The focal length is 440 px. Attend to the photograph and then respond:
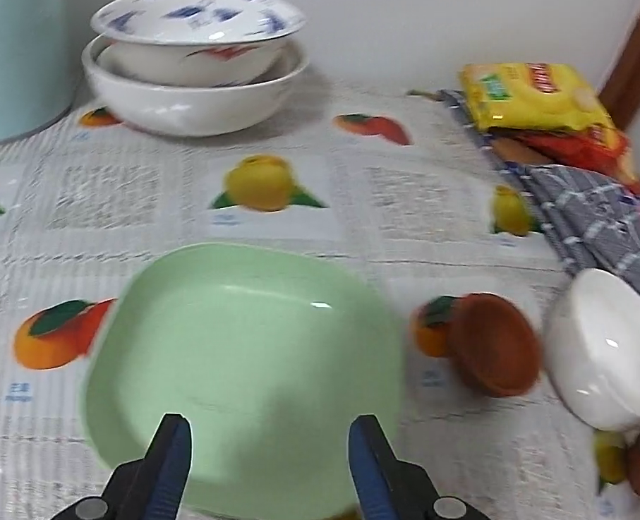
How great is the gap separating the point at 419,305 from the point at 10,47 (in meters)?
0.380

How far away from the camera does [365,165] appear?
382 millimetres

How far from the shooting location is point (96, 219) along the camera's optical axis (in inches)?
10.72

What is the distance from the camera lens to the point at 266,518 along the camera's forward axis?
6.36 inches

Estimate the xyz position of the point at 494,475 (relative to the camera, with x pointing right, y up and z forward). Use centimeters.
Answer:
(11.0, -12.5, 22.4)

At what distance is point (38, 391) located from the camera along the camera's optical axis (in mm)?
189

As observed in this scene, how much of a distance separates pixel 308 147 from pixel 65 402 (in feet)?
0.934

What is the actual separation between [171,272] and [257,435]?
98mm

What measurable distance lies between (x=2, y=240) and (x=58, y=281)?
63 mm

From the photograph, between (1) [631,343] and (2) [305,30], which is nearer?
(1) [631,343]

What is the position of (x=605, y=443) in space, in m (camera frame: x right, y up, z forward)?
(0.224, -0.128, 0.257)

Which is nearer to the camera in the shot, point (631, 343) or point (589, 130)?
point (631, 343)

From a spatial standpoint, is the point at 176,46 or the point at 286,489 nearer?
the point at 286,489

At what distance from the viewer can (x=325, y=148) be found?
384 millimetres

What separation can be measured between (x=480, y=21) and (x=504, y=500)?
55.3cm

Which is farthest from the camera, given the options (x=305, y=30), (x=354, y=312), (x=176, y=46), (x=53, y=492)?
(x=305, y=30)

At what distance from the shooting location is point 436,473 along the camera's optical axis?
217mm

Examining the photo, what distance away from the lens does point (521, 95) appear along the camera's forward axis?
44.9cm

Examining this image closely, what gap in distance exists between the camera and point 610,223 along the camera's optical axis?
398 mm

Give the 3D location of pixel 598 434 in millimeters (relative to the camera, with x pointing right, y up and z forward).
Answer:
(217, -122, 261)

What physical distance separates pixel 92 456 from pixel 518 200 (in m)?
0.425

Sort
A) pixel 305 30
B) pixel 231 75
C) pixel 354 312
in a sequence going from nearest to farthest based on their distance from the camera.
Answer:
pixel 354 312 → pixel 231 75 → pixel 305 30

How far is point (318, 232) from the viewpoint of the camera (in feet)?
1.021
